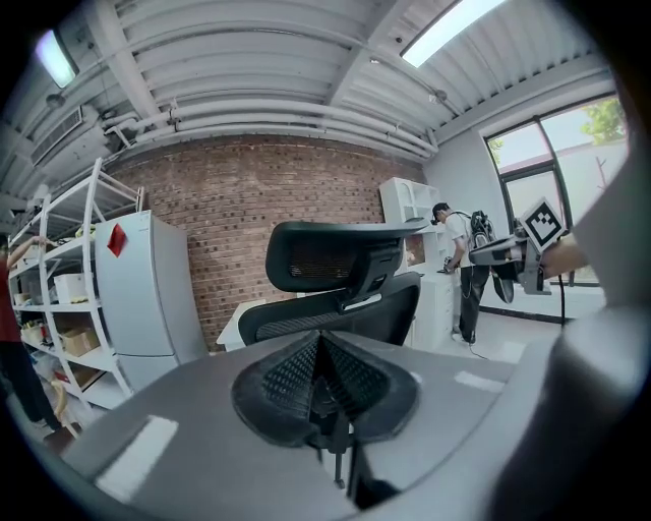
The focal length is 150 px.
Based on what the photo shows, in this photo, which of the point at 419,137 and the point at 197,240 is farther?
the point at 419,137

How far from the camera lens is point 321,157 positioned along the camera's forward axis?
5.238ft

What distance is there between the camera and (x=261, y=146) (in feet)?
4.478

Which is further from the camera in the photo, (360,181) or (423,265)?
(423,265)

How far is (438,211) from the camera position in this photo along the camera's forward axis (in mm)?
1449

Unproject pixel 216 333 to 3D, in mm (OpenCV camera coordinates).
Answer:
(-996, 707, 1190)

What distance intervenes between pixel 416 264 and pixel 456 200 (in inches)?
48.91

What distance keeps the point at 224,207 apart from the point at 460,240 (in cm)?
234.3

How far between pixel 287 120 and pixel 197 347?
7.323 ft

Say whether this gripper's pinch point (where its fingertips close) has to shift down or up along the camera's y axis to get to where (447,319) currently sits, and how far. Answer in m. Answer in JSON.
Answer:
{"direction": "down", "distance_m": 0.618}

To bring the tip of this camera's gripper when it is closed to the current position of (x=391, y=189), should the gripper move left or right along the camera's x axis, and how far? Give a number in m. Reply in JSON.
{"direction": "right", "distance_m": 0.800}

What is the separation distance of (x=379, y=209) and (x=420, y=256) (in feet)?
3.197

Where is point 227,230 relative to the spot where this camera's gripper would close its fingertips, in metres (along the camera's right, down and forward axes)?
(-0.872, -0.307, 1.150)

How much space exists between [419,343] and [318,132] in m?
2.655

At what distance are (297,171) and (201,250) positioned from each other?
122.9cm

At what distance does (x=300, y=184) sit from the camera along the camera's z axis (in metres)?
1.504

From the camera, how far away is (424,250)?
2072mm

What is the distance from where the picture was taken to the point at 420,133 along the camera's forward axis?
1849mm

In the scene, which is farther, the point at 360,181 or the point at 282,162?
the point at 360,181

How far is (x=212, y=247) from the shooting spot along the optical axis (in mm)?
1211

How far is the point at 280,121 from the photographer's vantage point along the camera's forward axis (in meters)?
1.199

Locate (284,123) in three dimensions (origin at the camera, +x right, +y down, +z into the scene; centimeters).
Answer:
(-40.5, -144.4, 130.6)

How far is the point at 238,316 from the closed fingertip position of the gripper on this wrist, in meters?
1.143

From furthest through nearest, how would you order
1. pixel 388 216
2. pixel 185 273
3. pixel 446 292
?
pixel 388 216 > pixel 446 292 > pixel 185 273

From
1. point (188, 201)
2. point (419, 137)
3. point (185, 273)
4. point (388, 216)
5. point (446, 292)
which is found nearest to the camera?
point (185, 273)

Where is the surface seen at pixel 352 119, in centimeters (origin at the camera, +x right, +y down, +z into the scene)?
(32.3, -148.5, 129.3)

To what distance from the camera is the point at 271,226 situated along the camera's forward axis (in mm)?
1400
